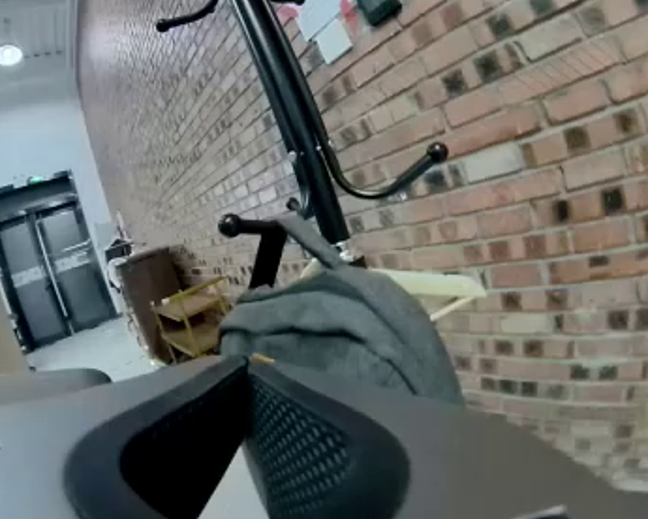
By my estimate, the surface at [141, 205] is 7 feet from the camera.
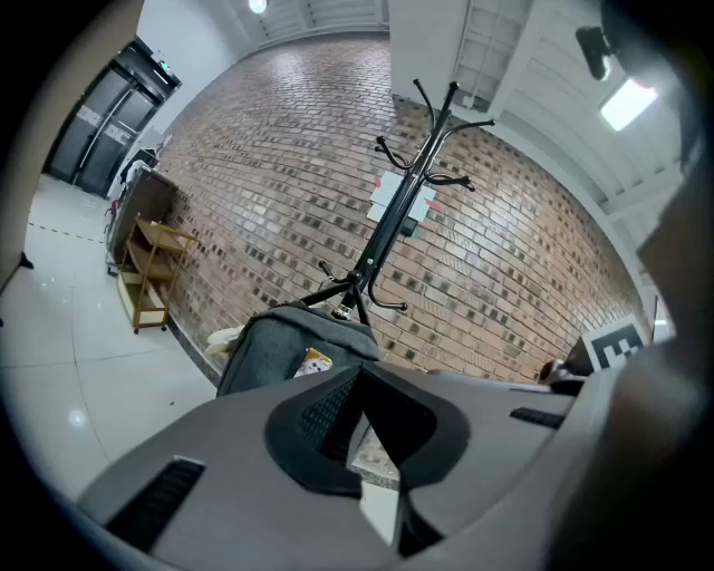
By my estimate, the surface at [209, 366] is 3 feet from the camera.
